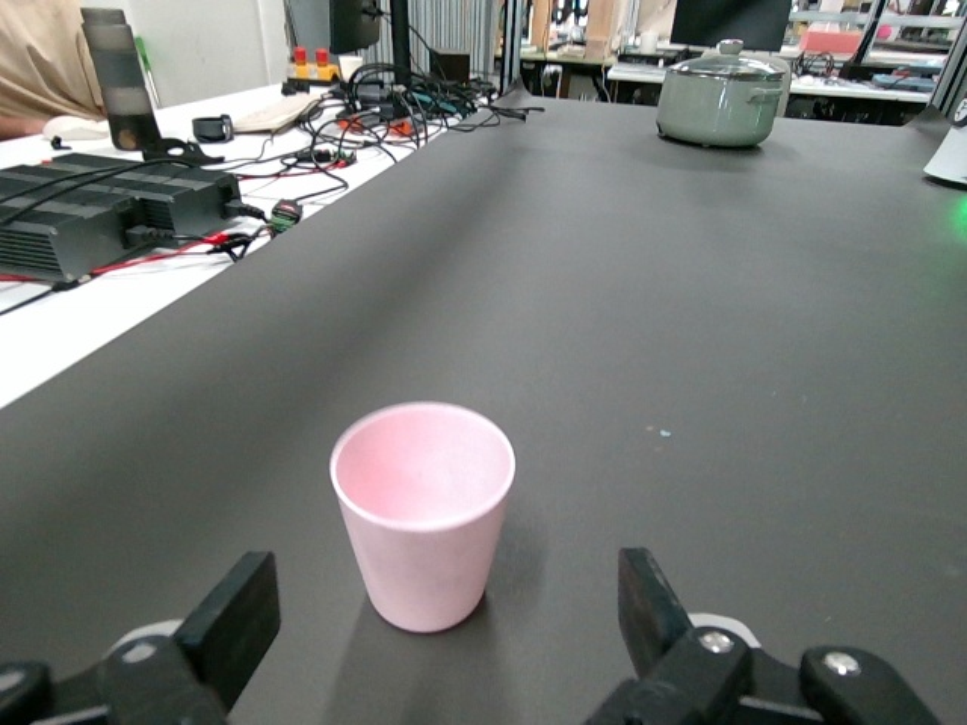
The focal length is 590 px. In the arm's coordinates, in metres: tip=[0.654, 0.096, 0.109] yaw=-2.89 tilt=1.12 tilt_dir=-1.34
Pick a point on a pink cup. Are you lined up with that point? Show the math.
Pink cup: pixel (420, 472)
Going straight down, the gripper lands: below the image
Error right in the image ~ -0.021 m
Error up in the image ~ 0.108 m
Image right, in the arm's axes = (cos(yaw), sin(yaw)) = (cos(-2.89), sin(-2.89)) = (-0.969, -0.249)
Image up, in the arm's axes = (-sin(yaw), cos(yaw)) = (0.249, -0.969)
Move = error right * image right + error up * image up = -0.021 * (-0.969, -0.249) + 0.108 * (0.249, -0.969) = (0.047, -0.099) m
Goal = tip + move = (0.654, 0.096) + (0.047, -0.099) = (0.701, -0.003) m
Length of the move = sqrt(0.047**2 + (-0.099)**2) = 0.110 m
Lined up (within 0.02 m)? 0.110 >= 0.02, so no
